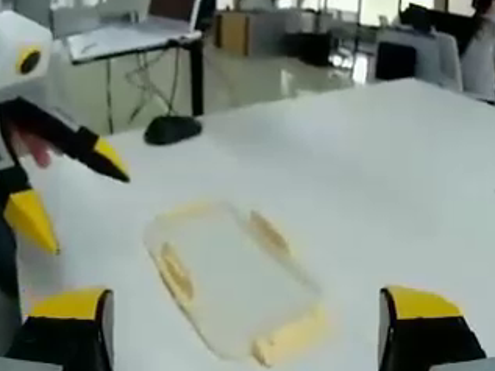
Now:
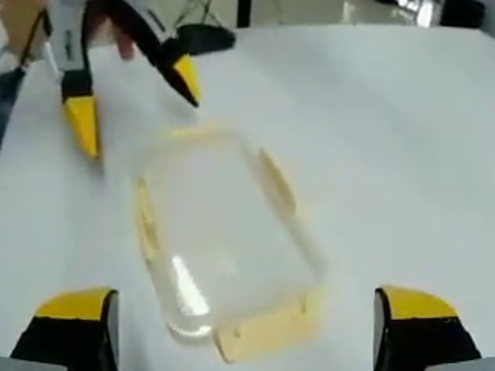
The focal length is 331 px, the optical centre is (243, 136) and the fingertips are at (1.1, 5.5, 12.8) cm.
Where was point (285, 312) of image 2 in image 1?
[301, 323]
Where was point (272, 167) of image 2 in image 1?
[263, 222]
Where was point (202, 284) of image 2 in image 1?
[230, 316]
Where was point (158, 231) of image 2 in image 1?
[192, 284]
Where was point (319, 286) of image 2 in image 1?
[321, 301]
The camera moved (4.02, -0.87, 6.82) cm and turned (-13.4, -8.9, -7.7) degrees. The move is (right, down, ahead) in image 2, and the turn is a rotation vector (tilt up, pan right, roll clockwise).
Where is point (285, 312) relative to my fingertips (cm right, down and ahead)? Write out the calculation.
Same point in image 1: (301, 323)
Lens distortion: too large to triangulate
Estimated depth ≈ 18.0 cm
Right of the camera ≈ 2.6 cm
Down from the camera ≈ 10.8 cm
Offset = (right, down, depth) - fingertips = (2.6, 10.8, 18.0) - (1.1, 5.5, 12.8) = (1.5, 5.3, 5.2) cm
Would closing now pinch that exact spot? no
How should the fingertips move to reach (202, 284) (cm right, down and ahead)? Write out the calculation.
Same point in image 1: (230, 316)
Lens distortion: large, but it mostly cancels out here
Without the rotation = (230, 316) rotated by (13.4, 8.9, 7.7) degrees = (263, 226)
Disparity in x = 263 - 202 = 61 px
Pixels from centre = 263 - 243 = 20 px
Depth = (focal length · move right - pixels from centre · move ahead) / disparity = (331 · 4.02 - 20 · 6.82) / 61 = (1330.62 - 136.4) / 61 = 1194.22 / 61 = 19.6 cm
Right of the camera ≈ -2.6 cm
Down from the camera ≈ 9.5 cm
Offset = (right, down, depth) - fingertips = (-2.6, 9.5, 19.6) - (1.1, 5.5, 12.8) = (-3.7, 4.0, 6.8) cm
Would closing now pinch that exact spot? no
